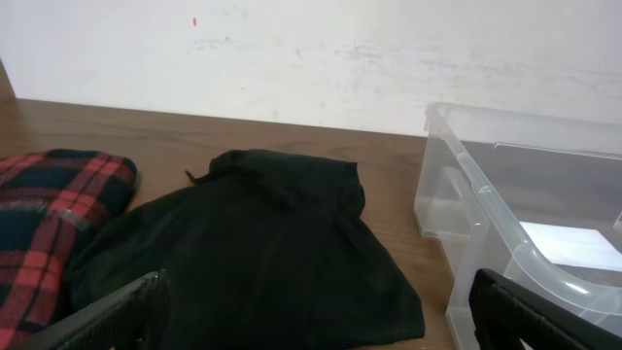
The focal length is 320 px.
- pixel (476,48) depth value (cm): 55
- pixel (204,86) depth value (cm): 60
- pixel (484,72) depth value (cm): 57
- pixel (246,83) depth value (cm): 59
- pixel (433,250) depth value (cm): 36
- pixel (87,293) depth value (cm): 24
